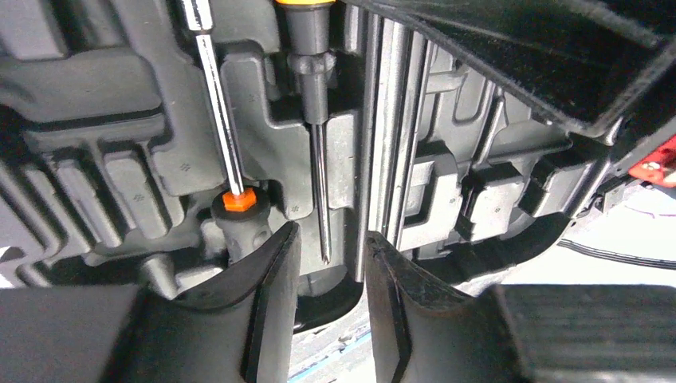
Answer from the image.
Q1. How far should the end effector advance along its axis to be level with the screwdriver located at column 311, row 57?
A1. Counting only the direction the gripper points, the screwdriver located at column 311, row 57 is ahead of the jaw tips by 3.1 cm.

